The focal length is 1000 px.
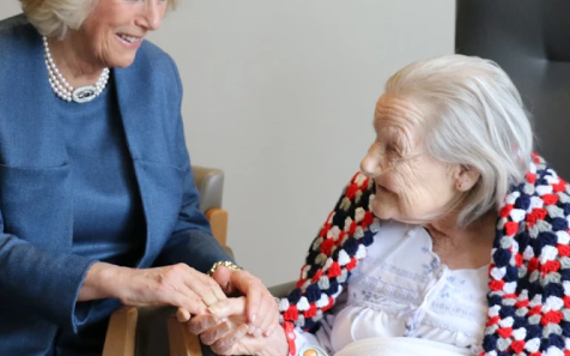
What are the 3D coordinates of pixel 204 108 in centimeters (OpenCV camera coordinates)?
(-25, -22, 307)

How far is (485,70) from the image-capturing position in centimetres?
162

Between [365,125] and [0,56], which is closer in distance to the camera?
[0,56]

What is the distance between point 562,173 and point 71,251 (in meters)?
0.90

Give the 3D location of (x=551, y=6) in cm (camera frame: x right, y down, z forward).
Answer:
(50, -32, 186)

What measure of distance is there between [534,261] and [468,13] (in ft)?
1.91

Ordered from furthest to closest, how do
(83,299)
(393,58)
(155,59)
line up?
(393,58) → (155,59) → (83,299)

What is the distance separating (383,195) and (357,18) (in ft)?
3.71

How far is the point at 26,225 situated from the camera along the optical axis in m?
1.66

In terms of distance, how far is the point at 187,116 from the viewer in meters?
3.12

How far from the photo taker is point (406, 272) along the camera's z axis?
1694 millimetres

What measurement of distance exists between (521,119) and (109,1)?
0.70 m

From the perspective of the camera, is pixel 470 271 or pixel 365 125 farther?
pixel 365 125

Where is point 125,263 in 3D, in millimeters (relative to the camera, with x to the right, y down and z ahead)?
(-294, 156, 1828)

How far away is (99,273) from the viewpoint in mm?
1552

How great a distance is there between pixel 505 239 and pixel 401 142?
8.8 inches

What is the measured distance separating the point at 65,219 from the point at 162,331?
27 centimetres

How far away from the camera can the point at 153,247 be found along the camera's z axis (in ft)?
5.86

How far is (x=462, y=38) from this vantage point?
194 cm

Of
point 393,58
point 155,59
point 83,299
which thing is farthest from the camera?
point 393,58

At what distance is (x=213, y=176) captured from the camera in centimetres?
234

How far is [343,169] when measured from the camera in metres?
2.81

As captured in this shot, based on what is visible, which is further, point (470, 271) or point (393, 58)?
point (393, 58)
